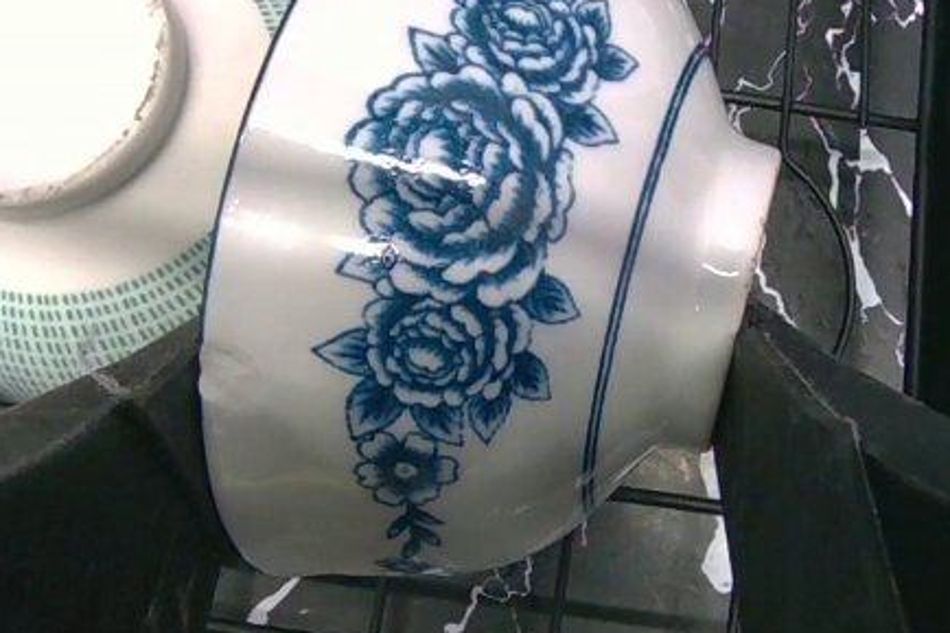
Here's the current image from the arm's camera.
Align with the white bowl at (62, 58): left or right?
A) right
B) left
B)
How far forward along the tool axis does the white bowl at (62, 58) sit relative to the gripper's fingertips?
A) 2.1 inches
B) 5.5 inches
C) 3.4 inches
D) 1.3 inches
D)
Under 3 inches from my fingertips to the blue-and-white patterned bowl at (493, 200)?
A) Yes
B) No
A)
